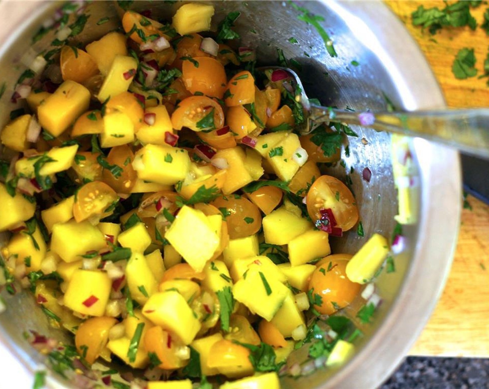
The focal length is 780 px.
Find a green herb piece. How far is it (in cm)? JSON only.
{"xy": [225, 306], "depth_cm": 26.8}
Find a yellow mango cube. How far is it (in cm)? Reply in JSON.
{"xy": [195, 234], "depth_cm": 26.2}
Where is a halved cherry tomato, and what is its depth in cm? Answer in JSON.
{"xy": [332, 286], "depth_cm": 26.7}
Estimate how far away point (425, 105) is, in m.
0.233
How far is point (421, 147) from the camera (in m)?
0.234
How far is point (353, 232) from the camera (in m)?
0.283
